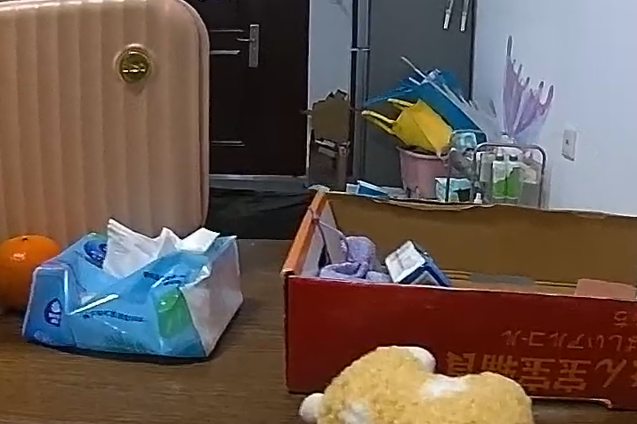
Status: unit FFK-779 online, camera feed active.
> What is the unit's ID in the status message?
FFK-779
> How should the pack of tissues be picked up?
Grip it gently by its sides so the soft pack isn't crushed and the tissue sticking out isn't torn.
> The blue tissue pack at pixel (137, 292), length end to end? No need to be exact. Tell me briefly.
It's 147 millimeters long.
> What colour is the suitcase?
Pale pink
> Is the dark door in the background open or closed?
Closed
